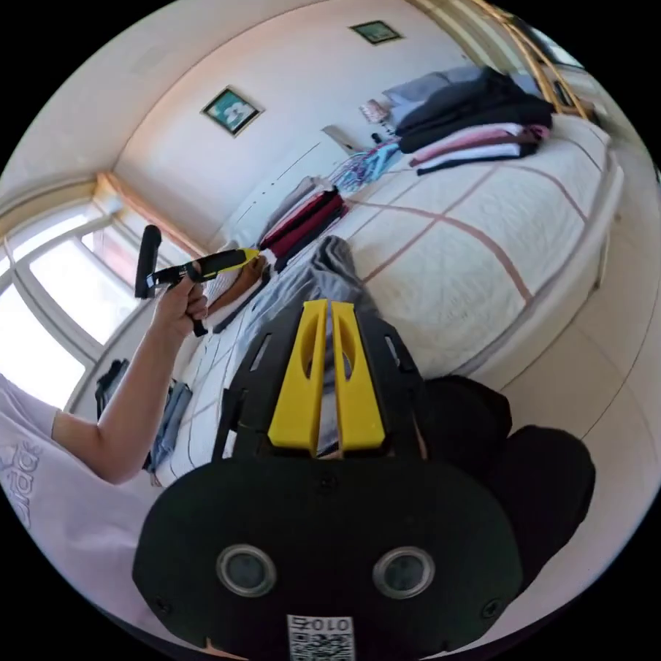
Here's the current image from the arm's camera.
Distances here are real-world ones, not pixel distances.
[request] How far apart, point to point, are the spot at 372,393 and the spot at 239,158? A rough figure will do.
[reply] Estimated: 220 centimeters.
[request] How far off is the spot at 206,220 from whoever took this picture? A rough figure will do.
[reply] Maybe 164 centimeters.
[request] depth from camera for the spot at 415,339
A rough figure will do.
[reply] It's about 20 centimeters away.
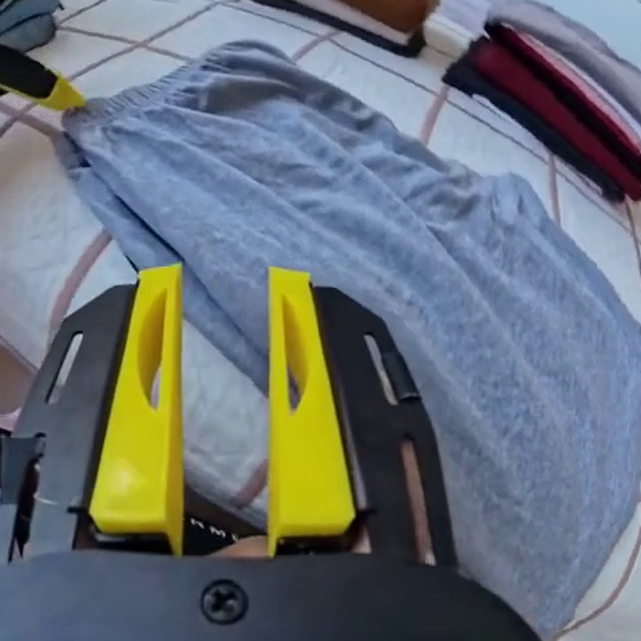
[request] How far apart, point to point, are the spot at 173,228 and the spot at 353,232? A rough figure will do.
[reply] Estimated: 12 centimeters.
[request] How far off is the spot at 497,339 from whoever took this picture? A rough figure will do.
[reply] Maybe 25 centimeters.
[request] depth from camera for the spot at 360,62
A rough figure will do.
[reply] It's about 42 centimeters away.
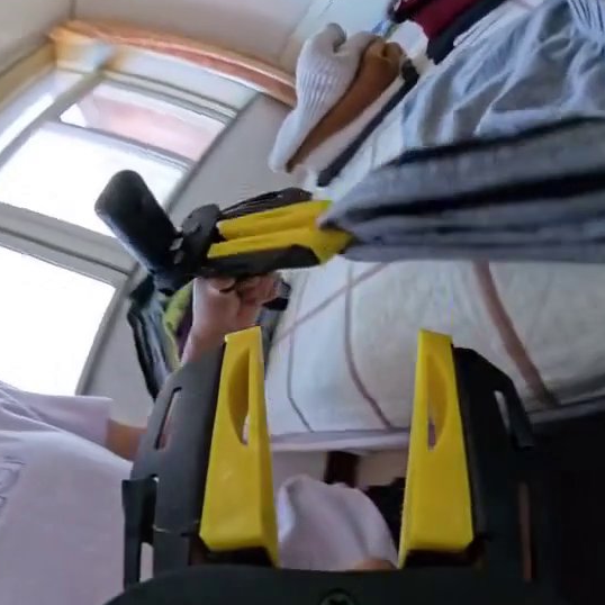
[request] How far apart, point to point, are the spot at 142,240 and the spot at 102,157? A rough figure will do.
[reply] Estimated: 164 centimeters.
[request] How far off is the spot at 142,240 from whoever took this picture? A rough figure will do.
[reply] Maybe 24 centimeters.
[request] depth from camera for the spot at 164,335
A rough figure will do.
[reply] It's about 65 centimeters away.
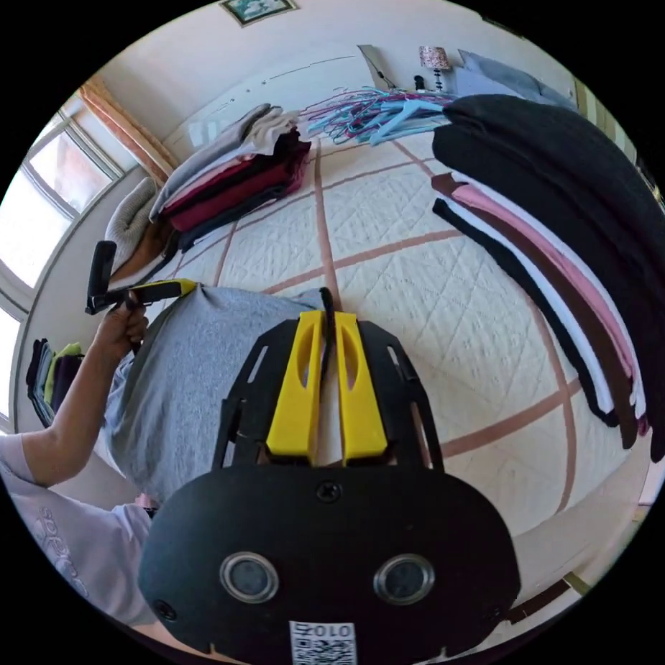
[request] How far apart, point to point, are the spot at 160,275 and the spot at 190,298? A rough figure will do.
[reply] Estimated: 27 centimeters.
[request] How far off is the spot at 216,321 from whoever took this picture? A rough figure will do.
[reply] Maybe 23 centimeters.
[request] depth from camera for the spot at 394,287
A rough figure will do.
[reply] It's about 17 centimeters away.
